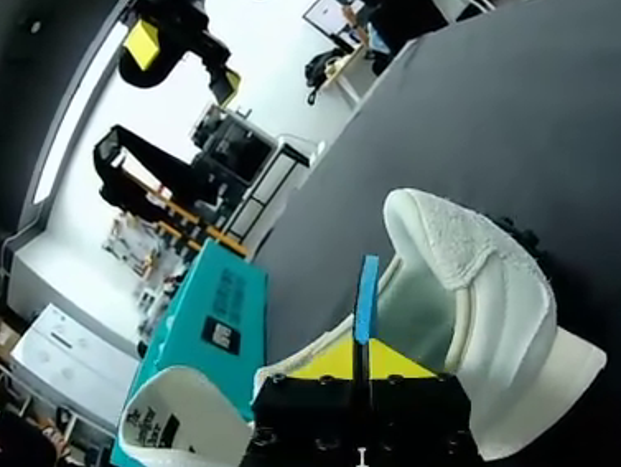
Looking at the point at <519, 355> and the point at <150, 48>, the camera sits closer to the point at <519, 355>.
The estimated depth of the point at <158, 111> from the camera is 2819 millimetres.
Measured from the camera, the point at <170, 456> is 100 millimetres away.
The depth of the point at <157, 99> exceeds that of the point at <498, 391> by 2681 millimetres.
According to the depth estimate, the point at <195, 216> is 2456 millimetres from the camera.
